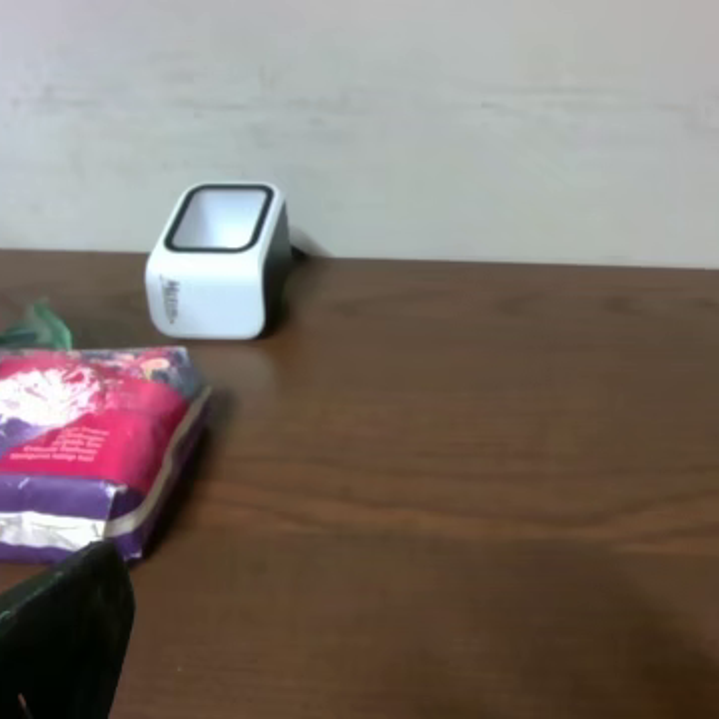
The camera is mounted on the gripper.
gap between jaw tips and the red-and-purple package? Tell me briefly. 0.264 m from the fingertips.
